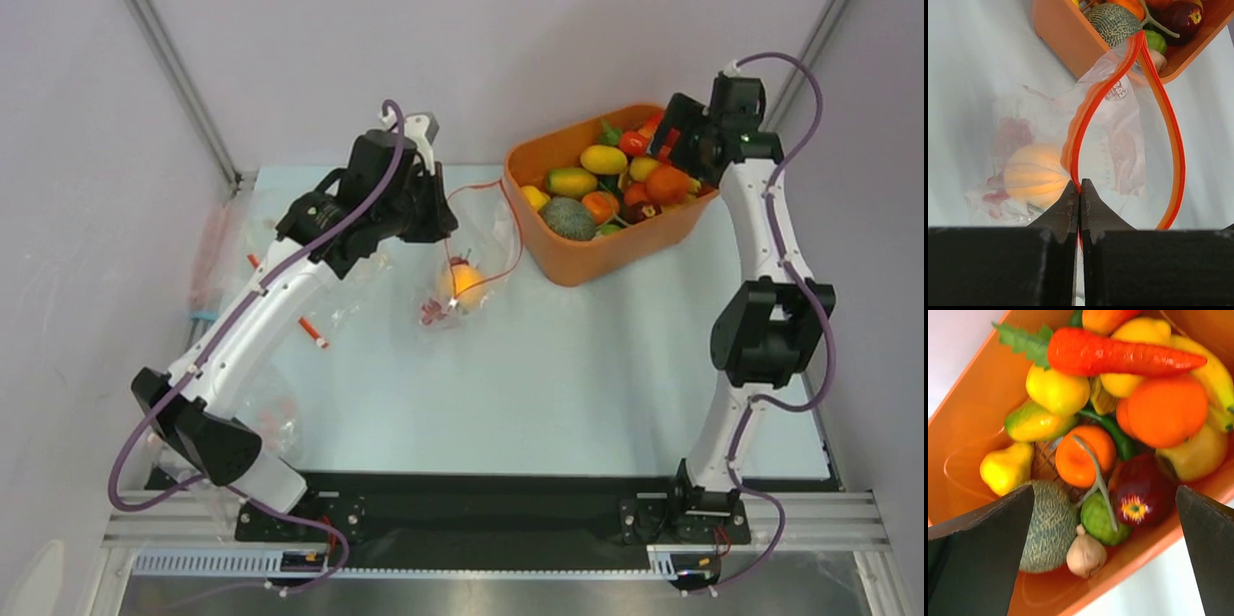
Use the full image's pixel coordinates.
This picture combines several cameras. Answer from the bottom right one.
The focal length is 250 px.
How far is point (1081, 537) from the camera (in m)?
0.300
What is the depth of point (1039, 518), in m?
0.284
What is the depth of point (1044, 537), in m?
0.282
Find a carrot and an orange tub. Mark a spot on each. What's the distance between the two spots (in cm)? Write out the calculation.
Carrot: at (1120, 355), depth ≈ 19.1 cm
Orange tub: at (955, 437), depth ≈ 33.8 cm
Offset across the image ≈ 22.2 cm
Depth offset = 33.8 − 19.1 = 14.7 cm
Total distance = √(offset across the image² + depth offset²) = √(22.2² + 14.7²) = 26.6 cm
